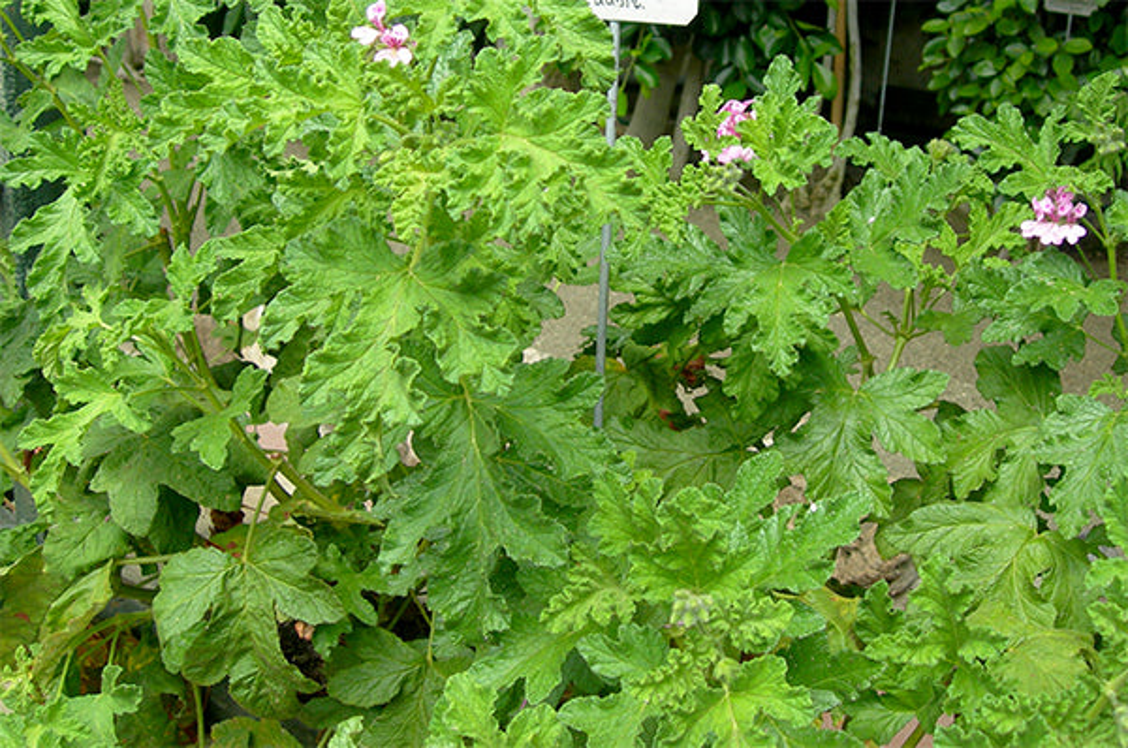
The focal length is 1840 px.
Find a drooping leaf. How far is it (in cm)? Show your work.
Pixel: (241, 615)
Opposite edges: (198, 681), (297, 532)
Apparent size = √((297 - 198)² + (681 - 532)²) = 179 px
True size ≈ 8.6 cm
Depth = focal length · true size / apparent size = 1840 · 8.6 / 179 = 88.4 cm
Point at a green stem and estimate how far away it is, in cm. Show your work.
Pixel: (234, 425)
Opposite edges: (155, 331), (328, 512)
Apparent size = √((328 - 155)² + (512 - 331)²) = 250 px
True size ≈ 12.6 cm
Depth = focal length · true size / apparent size = 1840 · 12.6 / 250 = 92.7 cm
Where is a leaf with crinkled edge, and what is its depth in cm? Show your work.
Pixel: (489, 487)
Opposite edges: (431, 604), (555, 361)
Apparent size = √((555 - 431)² + (604 - 361)²) = 273 px
True size ≈ 11.7 cm
Depth = focal length · true size / apparent size = 1840 · 11.7 / 273 = 78.9 cm
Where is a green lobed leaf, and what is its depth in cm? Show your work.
Pixel: (771, 290)
Opposite edges: (722, 224), (822, 329)
Apparent size = √((822 - 722)² + (329 - 224)²) = 145 px
True size ≈ 6.7 cm
Depth = focal length · true size / apparent size = 1840 · 6.7 / 145 = 85.0 cm
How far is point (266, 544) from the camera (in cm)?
90.1
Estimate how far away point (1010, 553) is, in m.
0.85
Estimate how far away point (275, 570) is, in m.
0.90
